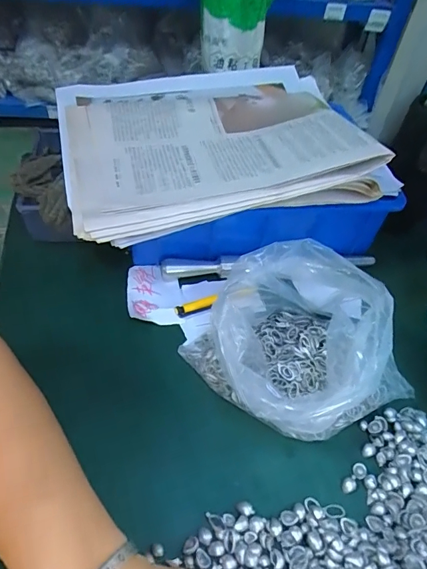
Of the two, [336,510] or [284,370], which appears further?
[284,370]

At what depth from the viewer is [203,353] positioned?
0.373m

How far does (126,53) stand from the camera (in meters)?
1.975

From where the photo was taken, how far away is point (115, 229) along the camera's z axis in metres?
0.347

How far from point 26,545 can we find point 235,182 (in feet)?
0.976

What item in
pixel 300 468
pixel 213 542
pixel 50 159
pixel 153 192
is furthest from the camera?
pixel 50 159

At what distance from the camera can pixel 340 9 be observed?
143.4 centimetres

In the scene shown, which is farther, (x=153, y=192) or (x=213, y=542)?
(x=153, y=192)

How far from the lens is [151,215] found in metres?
0.352

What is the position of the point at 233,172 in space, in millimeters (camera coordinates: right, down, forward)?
(18, -102, 383)

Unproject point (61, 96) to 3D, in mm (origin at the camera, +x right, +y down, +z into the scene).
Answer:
(-176, -218, 486)

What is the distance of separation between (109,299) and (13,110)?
2.499 meters

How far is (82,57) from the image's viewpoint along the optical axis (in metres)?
2.200

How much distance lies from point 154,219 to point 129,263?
10.7 cm

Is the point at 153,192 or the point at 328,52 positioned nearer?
the point at 153,192

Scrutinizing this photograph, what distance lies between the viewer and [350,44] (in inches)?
63.16

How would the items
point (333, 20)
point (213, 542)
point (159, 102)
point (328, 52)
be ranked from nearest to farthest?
point (213, 542)
point (159, 102)
point (333, 20)
point (328, 52)

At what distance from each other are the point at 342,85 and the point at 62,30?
1458 millimetres

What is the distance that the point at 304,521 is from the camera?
304 millimetres

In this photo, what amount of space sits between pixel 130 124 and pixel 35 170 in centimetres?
10.8

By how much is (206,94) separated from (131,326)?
0.298 m

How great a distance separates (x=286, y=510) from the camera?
0.311m

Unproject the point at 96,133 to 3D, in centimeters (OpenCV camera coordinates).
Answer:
(-12.0, -15.4, 43.0)
